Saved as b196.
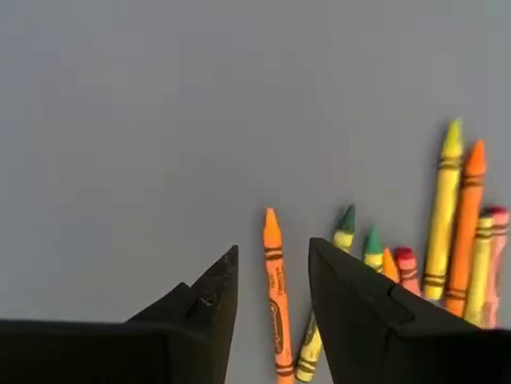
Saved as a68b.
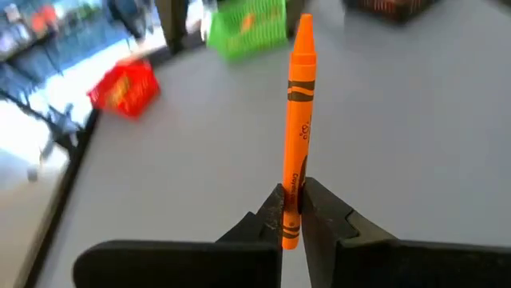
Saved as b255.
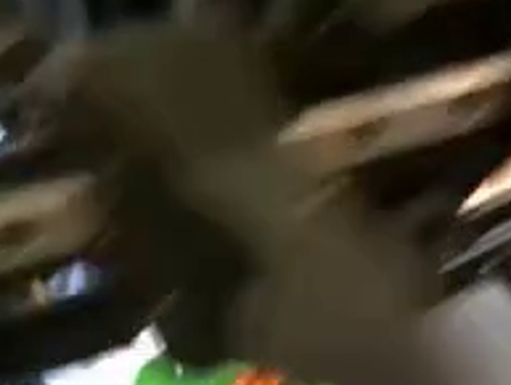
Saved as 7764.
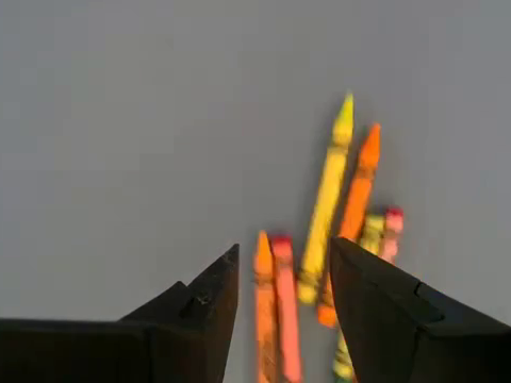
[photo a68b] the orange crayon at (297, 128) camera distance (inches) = 3
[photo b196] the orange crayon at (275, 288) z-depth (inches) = 7
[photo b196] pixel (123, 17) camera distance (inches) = 5
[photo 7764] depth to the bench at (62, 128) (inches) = 6
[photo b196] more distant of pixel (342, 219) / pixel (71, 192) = pixel (342, 219)
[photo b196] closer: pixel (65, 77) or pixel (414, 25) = pixel (65, 77)
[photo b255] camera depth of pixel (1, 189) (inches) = 6
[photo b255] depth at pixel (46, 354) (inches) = 6
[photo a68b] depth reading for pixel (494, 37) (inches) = 12
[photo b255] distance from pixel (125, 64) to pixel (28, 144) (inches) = 1
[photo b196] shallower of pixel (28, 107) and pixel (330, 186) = pixel (28, 107)
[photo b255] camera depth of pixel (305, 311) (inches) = 5
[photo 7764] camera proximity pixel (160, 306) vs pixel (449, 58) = pixel (160, 306)
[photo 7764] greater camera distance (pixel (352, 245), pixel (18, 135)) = pixel (18, 135)
